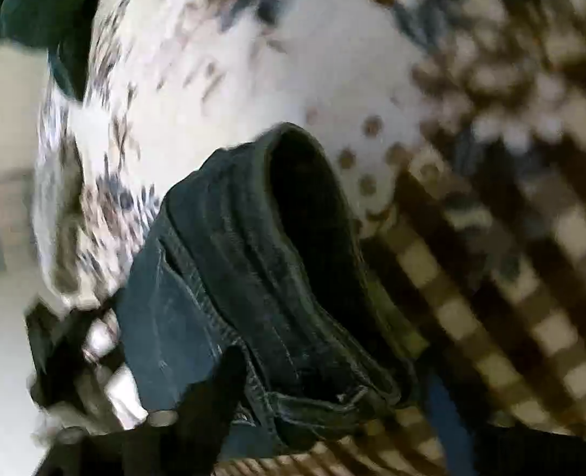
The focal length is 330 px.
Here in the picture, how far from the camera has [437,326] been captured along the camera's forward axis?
0.509 feet

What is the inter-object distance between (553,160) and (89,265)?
33.79 inches

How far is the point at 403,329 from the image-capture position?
170 millimetres

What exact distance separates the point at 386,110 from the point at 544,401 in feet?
0.57

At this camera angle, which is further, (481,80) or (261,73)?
(261,73)

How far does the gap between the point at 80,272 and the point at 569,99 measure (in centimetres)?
98.4

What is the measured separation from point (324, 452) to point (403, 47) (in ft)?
0.99

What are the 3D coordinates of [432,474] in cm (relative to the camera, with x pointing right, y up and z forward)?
(9.6, -16.9, 17.7)

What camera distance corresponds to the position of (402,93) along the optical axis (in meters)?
0.15

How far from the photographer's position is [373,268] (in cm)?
18.0

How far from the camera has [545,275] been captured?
0.11 m

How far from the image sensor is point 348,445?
0.717 feet

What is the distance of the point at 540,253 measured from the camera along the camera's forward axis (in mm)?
115

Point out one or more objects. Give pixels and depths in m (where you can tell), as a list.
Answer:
- bed blanket (247, 77): 0.232 m
- folded jeans (247, 278)

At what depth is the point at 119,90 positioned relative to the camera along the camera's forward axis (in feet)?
1.44

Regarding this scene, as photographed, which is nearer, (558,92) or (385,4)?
(558,92)

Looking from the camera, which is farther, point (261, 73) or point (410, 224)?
point (261, 73)

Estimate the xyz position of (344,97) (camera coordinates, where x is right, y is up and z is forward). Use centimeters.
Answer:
(2.8, 8.1, 17.8)
